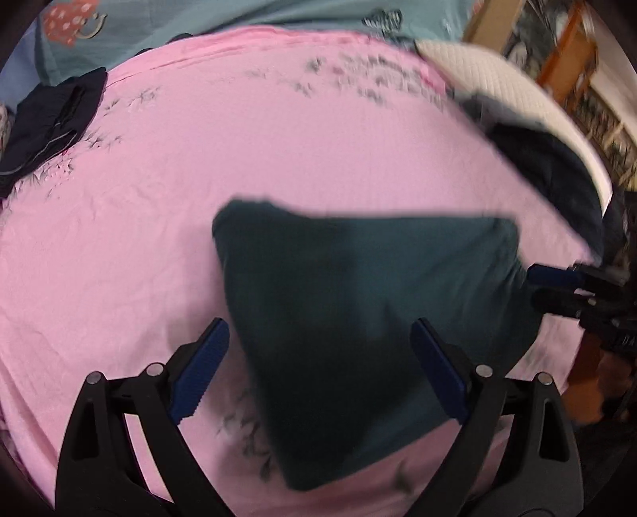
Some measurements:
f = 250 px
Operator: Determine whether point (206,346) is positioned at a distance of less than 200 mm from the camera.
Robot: Yes
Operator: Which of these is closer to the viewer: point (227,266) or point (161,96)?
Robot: Point (227,266)
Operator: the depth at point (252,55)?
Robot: Approximately 311 mm
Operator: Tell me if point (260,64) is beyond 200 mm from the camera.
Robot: Yes
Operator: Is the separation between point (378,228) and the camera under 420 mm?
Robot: Yes
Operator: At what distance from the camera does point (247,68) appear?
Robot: Approximately 290 mm
